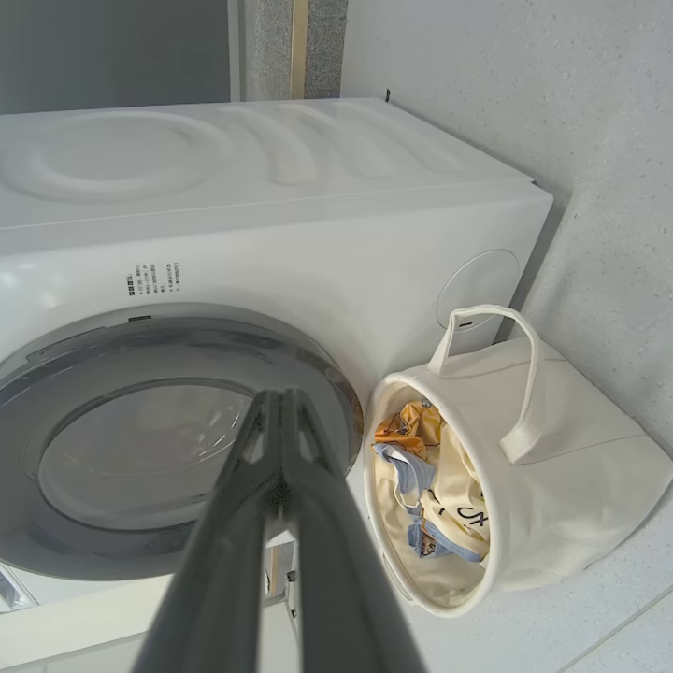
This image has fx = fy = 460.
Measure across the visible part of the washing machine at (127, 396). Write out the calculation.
Real span ≈ 65.3 cm
Edge pixels: (107, 110), (141, 578)
Apparent span = √((141 - 107)² + (578 - 110)²) = 469 px
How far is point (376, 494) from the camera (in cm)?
66.8
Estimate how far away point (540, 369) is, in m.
0.406
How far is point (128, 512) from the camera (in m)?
0.653
